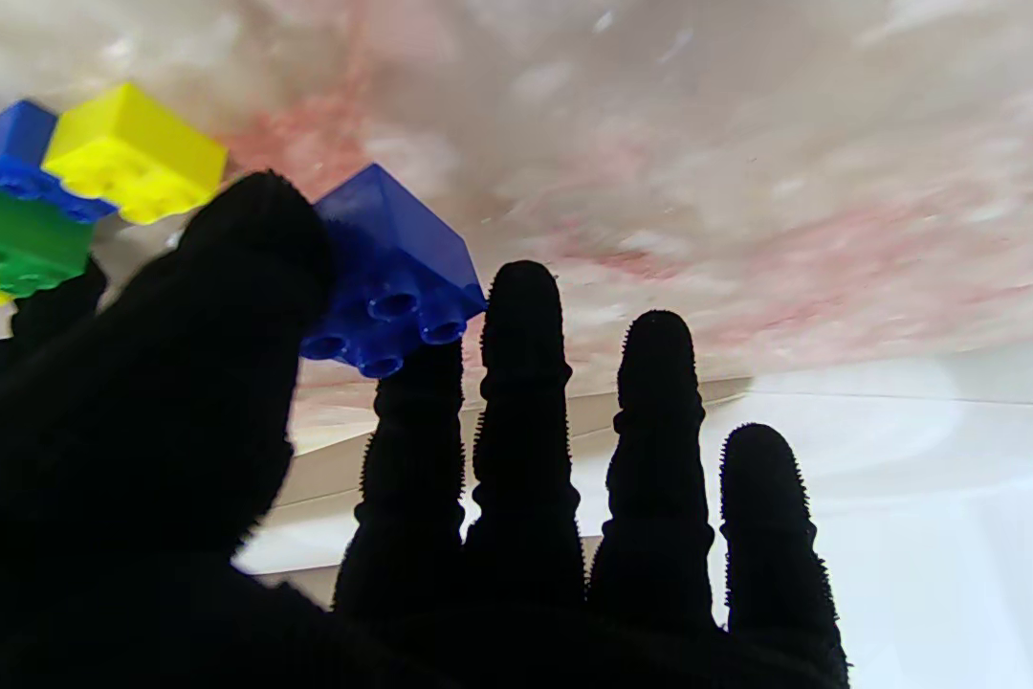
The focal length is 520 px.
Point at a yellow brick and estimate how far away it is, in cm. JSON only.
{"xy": [133, 159], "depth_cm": 15.0}
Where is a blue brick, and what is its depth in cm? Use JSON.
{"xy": [408, 293], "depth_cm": 9.8}
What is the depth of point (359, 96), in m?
0.15
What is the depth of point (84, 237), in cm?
17.6
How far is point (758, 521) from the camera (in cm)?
12.3
